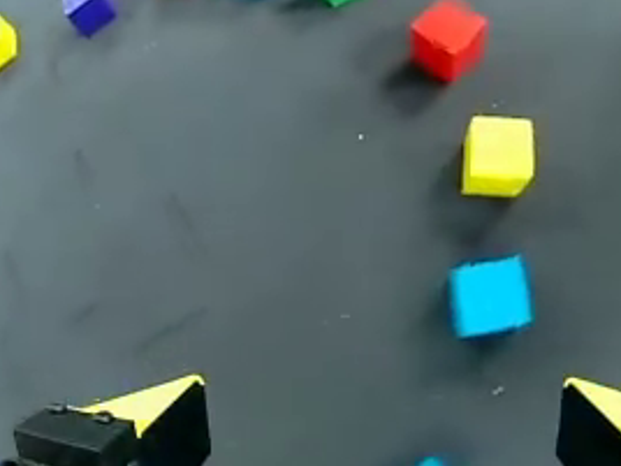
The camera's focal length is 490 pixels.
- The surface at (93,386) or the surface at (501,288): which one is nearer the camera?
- the surface at (501,288)
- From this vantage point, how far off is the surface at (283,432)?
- 23.3 centimetres
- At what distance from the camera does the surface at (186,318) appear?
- 25.7 centimetres
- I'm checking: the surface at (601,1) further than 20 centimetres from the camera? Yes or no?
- yes
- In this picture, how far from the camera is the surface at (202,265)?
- 26.2 centimetres
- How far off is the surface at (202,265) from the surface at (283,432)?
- 9.8 centimetres
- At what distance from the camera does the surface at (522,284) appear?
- 20.1 centimetres
